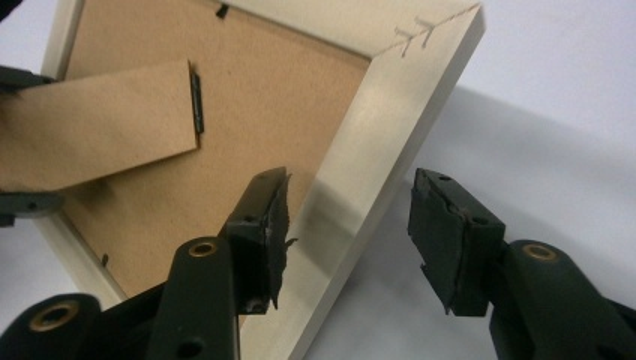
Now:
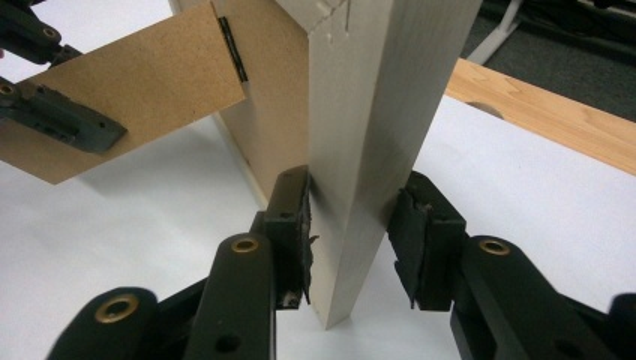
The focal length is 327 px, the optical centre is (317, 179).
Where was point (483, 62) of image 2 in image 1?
out of view
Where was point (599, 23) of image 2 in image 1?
out of view
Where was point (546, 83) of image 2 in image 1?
out of view
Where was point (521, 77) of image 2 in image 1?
out of view
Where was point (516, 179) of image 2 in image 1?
out of view
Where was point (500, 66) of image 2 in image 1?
out of view
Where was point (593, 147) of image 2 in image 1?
out of view
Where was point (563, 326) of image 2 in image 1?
on the gripper
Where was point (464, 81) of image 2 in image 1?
out of view
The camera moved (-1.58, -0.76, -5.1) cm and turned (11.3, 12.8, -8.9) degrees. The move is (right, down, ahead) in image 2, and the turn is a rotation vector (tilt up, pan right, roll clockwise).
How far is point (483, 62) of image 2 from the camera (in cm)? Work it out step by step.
Match in image 1: out of view, so can't triangulate
Estimated depth ≈ 133.8 cm
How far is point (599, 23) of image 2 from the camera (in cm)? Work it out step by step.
Match in image 1: out of view, so can't triangulate
Estimated depth ≈ 147.4 cm
